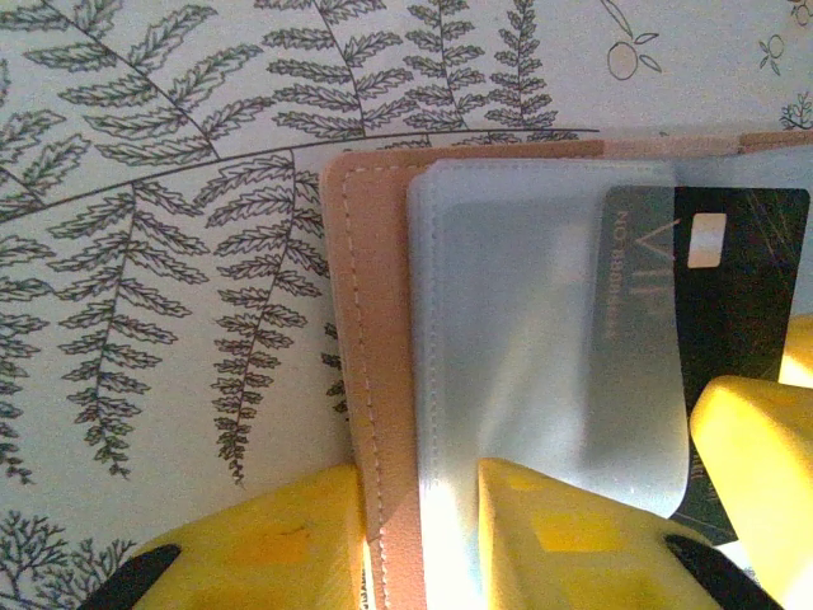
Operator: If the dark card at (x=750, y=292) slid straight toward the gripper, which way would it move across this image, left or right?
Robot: Left
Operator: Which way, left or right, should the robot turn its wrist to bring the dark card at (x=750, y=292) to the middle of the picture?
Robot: Right
